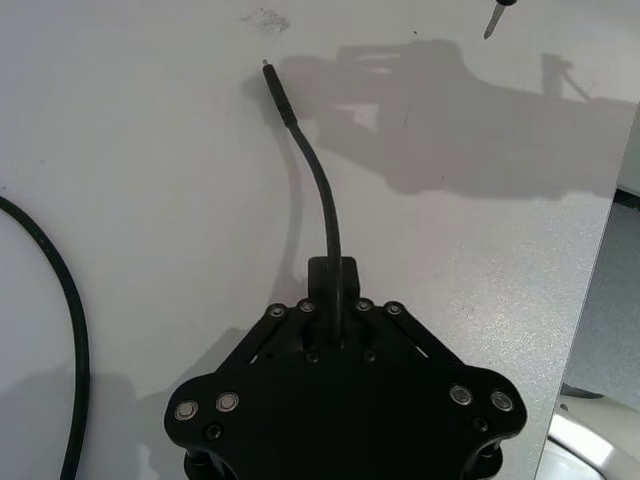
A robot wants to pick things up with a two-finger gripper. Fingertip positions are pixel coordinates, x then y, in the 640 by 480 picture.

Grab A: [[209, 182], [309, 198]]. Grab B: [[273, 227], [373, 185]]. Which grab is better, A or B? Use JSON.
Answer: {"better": "B", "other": "misses"}

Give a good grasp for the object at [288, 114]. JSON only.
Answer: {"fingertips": [[268, 181], [368, 195]]}

